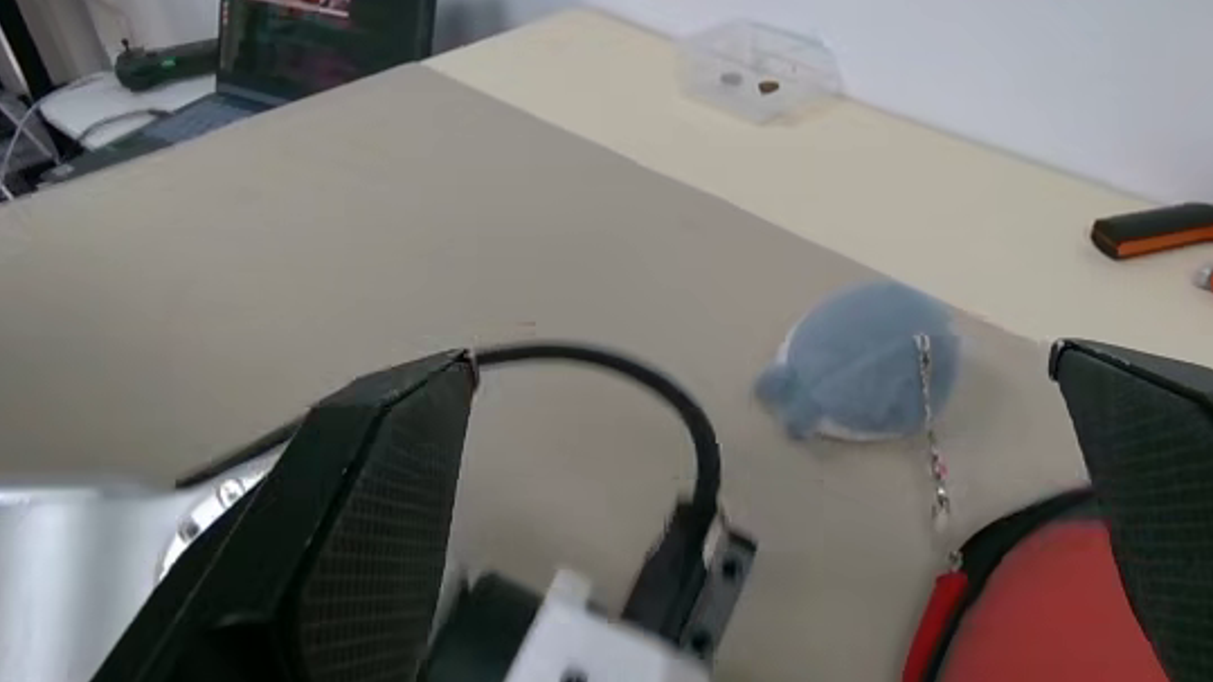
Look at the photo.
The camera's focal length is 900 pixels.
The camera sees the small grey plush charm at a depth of forty-six centimetres.
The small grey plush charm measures ten centimetres across.
